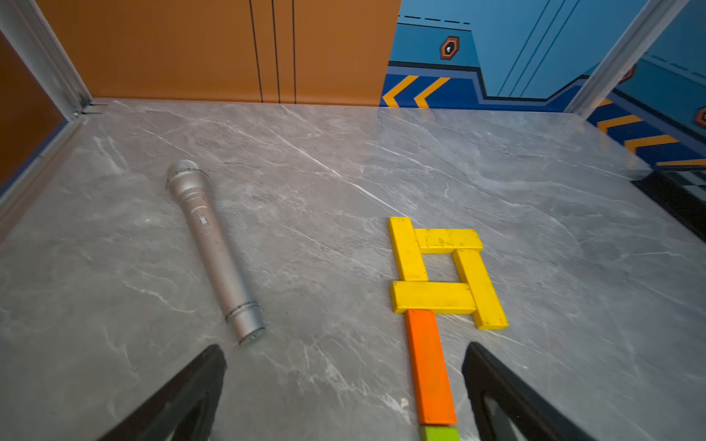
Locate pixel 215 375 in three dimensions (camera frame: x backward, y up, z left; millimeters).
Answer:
(-87, -53, 46)

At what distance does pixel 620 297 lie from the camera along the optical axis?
32.1cm

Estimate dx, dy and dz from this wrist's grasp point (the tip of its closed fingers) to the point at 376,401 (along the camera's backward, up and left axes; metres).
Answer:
(-0.126, -0.105, -0.027)

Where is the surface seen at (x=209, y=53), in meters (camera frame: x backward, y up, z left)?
(-0.472, 0.291, 0.260)

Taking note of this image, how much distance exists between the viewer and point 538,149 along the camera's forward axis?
0.53 m

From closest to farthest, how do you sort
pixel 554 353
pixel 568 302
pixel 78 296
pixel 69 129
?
pixel 78 296
pixel 554 353
pixel 568 302
pixel 69 129

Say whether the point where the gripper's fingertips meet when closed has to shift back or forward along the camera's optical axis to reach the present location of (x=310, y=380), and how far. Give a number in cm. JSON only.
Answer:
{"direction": "forward", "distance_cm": 13.0}

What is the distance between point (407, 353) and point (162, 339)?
9.23 inches

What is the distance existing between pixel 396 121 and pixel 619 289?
431 mm

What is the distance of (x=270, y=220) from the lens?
0.33 m

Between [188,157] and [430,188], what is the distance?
1.268 feet

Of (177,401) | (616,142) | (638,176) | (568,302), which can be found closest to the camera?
(177,401)

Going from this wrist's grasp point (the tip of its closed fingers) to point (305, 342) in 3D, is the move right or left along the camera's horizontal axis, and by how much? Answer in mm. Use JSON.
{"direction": "left", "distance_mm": 40}

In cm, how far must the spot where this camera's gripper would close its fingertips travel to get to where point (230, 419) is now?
17.7

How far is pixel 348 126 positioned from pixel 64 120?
1.683 ft

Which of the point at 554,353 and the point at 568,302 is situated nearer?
the point at 554,353

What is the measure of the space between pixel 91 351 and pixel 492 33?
804mm

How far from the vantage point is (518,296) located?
0.30m

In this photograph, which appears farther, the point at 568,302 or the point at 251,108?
the point at 251,108

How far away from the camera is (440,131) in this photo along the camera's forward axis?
0.53 m

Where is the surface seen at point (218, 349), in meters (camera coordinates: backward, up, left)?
(-0.090, -0.046, 0.046)

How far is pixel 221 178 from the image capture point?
0.37m

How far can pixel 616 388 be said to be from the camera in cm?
25.2

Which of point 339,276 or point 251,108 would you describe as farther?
point 251,108

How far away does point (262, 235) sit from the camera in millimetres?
313

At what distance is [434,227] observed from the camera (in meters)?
0.36

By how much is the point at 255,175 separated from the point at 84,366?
259 mm
